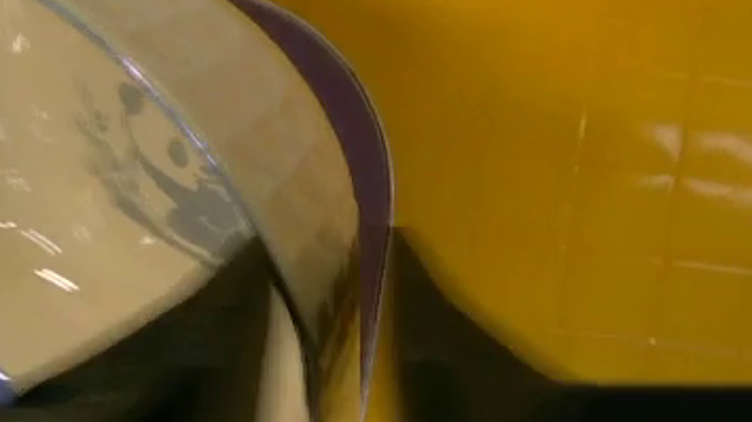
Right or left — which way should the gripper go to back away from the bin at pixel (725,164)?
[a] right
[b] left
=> b
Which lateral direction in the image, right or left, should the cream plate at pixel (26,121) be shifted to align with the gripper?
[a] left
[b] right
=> b
